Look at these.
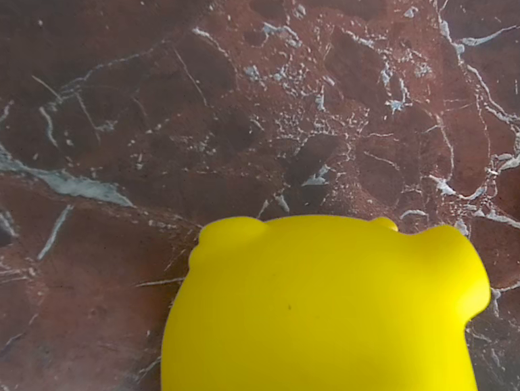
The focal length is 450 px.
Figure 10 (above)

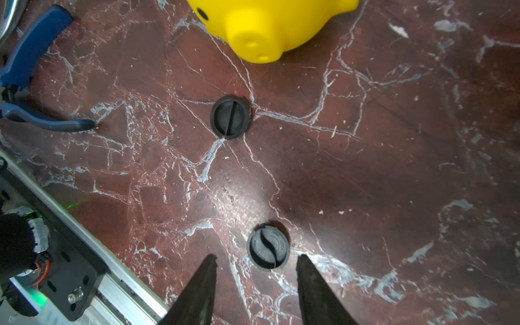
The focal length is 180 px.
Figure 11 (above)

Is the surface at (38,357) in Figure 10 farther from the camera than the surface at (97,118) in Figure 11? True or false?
false
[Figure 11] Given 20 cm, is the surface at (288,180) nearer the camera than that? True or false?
true
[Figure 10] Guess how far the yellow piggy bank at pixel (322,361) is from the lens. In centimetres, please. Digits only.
11.7
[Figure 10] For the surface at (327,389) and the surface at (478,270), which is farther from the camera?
surface at (478,270)
